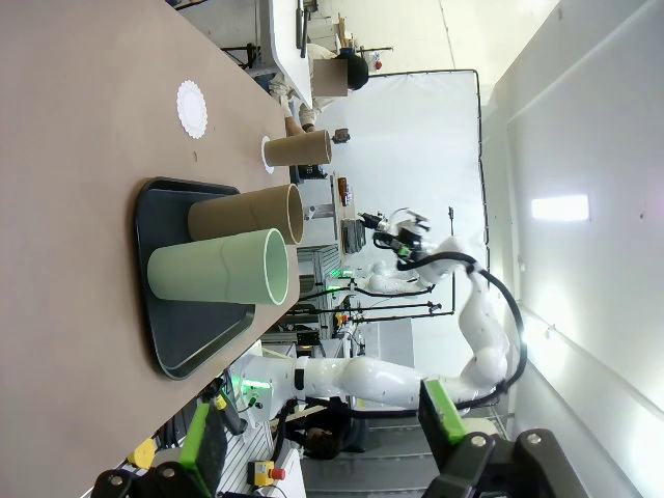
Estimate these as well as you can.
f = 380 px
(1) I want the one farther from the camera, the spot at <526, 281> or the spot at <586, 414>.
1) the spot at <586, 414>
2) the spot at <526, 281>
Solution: 2
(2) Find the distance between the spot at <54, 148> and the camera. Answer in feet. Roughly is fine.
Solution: 1 foot
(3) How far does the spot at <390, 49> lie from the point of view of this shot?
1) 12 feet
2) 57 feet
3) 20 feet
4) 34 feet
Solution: 1
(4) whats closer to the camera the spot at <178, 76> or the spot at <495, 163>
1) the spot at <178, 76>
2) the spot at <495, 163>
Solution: 1
